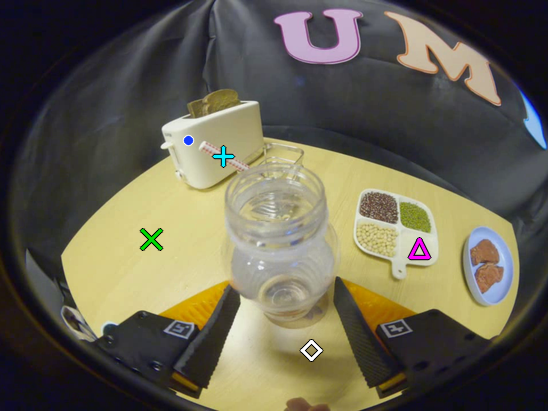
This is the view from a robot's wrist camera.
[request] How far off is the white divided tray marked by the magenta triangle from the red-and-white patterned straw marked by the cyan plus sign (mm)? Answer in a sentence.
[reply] As the crow flies, the red-and-white patterned straw marked by the cyan plus sign to the white divided tray marked by the magenta triangle is 311 millimetres.
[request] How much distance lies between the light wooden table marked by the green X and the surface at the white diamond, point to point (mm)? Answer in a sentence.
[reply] Taking depth into account, the light wooden table marked by the green X and the surface at the white diamond are 337 millimetres apart.
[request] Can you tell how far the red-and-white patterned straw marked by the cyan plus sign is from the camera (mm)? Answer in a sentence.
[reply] Measured from the camera, the red-and-white patterned straw marked by the cyan plus sign is 226 millimetres away.
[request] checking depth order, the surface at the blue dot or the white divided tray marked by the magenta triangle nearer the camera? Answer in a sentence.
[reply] Checking the surface at the blue dot against the white divided tray marked by the magenta triangle, the one with less depth is the white divided tray marked by the magenta triangle.
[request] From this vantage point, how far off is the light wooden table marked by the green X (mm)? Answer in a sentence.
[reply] The light wooden table marked by the green X is at a depth of 302 millimetres.
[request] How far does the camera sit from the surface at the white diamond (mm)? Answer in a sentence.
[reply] The camera is separated from the surface at the white diamond by 147 millimetres.
